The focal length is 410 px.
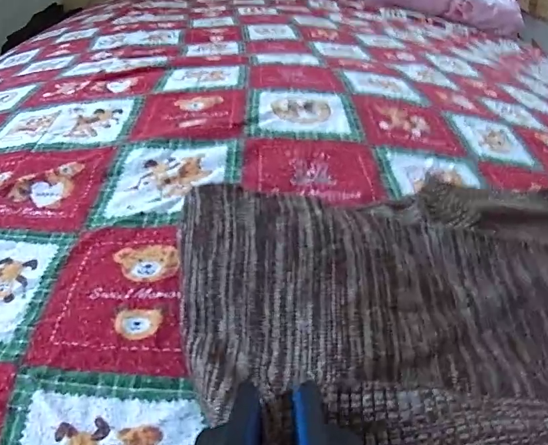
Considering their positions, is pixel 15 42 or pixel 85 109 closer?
pixel 85 109

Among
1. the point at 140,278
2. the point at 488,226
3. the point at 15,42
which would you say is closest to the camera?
the point at 140,278

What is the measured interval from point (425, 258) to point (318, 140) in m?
0.14

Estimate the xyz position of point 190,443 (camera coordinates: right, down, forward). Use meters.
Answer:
(-0.030, 0.075, 0.125)

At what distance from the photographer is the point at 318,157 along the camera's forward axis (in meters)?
0.28

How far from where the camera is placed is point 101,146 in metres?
0.29

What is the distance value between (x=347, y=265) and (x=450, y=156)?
0.633ft

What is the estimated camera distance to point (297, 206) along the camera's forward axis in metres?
0.19

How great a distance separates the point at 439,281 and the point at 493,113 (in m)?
0.33

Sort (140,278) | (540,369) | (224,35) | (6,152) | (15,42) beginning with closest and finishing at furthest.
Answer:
(540,369) → (140,278) → (6,152) → (224,35) → (15,42)

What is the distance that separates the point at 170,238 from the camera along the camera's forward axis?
0.21 metres

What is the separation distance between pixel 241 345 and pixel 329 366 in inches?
1.23

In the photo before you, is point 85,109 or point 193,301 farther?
point 85,109

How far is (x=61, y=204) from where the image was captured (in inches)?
9.20

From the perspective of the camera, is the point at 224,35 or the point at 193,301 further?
the point at 224,35

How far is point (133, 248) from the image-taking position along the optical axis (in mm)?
206

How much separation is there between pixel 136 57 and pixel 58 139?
0.869 ft

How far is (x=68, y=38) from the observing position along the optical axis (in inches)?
25.31

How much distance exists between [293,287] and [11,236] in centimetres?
17.4

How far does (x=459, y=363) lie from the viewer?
0.14 m

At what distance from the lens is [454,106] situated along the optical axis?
403 mm

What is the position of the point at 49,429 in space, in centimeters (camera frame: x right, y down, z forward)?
(-8.5, 7.4, 12.2)

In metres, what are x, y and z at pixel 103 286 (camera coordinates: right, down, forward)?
(-0.082, 0.028, 0.183)
